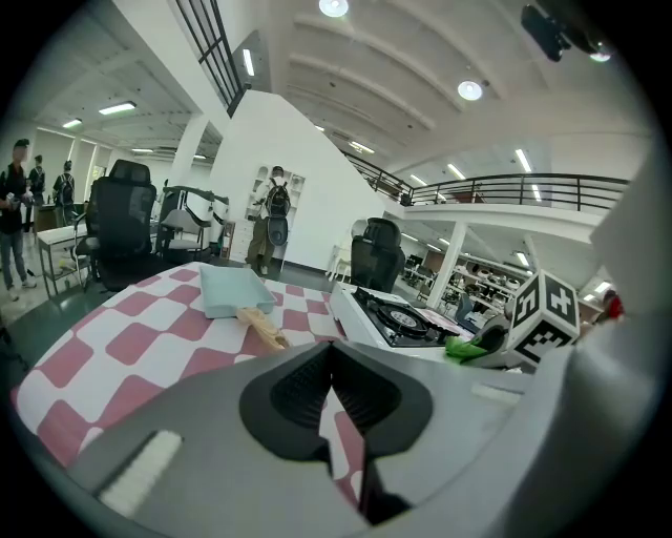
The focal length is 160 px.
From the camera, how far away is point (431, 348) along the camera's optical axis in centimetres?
25.0

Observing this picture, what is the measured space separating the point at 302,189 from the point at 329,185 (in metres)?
0.568

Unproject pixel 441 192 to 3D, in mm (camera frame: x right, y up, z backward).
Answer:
(3533, 2362, -4187)

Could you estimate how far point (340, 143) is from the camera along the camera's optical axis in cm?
588.3

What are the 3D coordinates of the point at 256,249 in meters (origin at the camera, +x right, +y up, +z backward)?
(-1.205, 0.272, -2.409)

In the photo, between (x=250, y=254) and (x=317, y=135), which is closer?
(x=250, y=254)

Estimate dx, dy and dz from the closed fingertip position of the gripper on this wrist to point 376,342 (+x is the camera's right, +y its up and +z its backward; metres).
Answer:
(0.064, -0.068, -0.123)

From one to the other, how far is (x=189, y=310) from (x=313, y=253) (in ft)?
10.500

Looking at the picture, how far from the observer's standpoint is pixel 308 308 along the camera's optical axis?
442mm

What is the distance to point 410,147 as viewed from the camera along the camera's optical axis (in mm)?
5038

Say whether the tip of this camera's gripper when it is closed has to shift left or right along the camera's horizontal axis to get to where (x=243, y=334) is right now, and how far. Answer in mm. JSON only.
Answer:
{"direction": "left", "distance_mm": 170}

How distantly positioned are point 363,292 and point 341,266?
3061mm

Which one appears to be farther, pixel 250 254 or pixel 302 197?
pixel 302 197

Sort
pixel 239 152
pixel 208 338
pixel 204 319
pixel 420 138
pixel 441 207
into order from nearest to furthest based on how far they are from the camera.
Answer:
pixel 208 338
pixel 204 319
pixel 239 152
pixel 441 207
pixel 420 138

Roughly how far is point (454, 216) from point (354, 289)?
175.53 inches

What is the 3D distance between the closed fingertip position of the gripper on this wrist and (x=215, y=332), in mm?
252

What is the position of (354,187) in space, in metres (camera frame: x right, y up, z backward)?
(0.517, 1.766, -3.296)

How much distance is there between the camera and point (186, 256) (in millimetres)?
1630

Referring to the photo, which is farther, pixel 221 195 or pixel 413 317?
pixel 221 195

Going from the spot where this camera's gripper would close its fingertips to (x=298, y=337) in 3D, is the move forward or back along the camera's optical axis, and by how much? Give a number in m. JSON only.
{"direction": "forward", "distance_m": 0.195}

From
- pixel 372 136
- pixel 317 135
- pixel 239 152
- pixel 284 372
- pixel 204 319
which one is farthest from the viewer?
pixel 372 136

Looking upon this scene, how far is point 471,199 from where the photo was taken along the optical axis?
3132mm

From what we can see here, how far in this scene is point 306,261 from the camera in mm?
3416

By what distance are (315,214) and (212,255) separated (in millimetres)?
2115

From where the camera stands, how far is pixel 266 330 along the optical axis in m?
0.199

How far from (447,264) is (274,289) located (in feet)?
13.903

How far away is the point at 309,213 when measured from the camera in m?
3.149
